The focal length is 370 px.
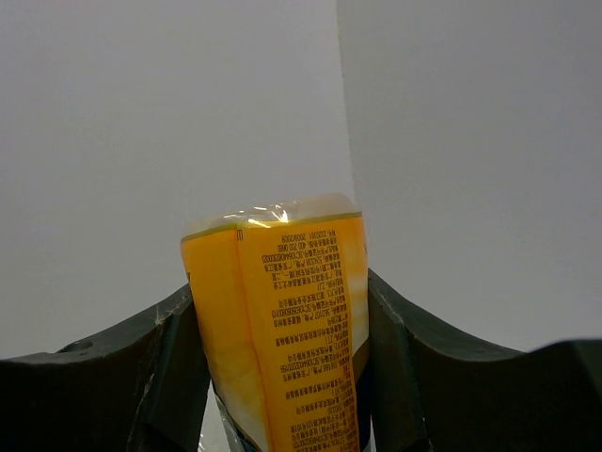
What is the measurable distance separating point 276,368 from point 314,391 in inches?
0.52

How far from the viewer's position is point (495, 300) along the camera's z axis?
407 millimetres

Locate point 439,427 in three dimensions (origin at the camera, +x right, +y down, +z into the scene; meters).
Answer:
(0.024, 0.035, 0.065)

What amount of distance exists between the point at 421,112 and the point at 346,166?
0.564 feet

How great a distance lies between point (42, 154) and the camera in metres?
0.40

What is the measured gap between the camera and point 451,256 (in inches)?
17.61

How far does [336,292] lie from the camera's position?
10.8 cm

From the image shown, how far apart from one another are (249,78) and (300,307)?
447 millimetres

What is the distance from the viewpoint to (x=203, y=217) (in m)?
0.50

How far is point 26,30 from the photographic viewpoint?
0.37 meters

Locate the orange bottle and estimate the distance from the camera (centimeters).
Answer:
(282, 320), 10.3 centimeters

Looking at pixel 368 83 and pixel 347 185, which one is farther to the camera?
pixel 347 185

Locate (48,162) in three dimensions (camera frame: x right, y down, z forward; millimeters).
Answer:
(-281, -73, 406)

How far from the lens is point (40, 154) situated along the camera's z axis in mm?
402

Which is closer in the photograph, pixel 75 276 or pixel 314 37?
pixel 75 276

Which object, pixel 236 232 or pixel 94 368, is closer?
pixel 94 368

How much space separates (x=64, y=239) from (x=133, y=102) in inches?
7.05

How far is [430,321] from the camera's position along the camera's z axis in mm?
91
